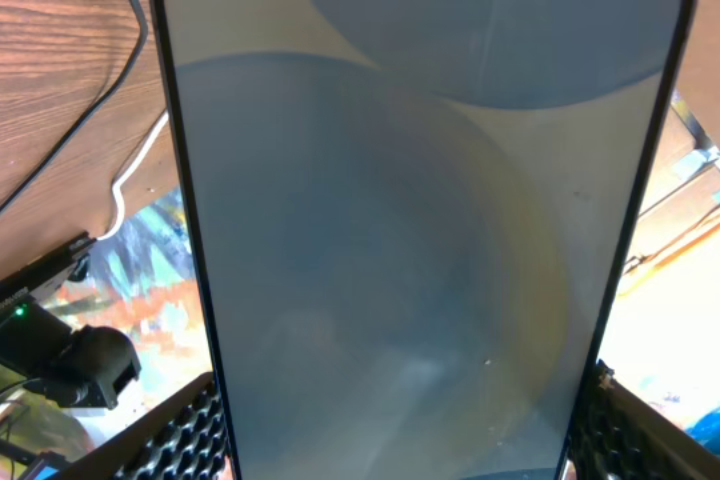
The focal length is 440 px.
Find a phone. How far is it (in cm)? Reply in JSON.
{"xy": [415, 135], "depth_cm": 6.6}
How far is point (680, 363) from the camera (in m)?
1.084
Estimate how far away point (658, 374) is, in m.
1.102
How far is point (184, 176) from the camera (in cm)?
6.8
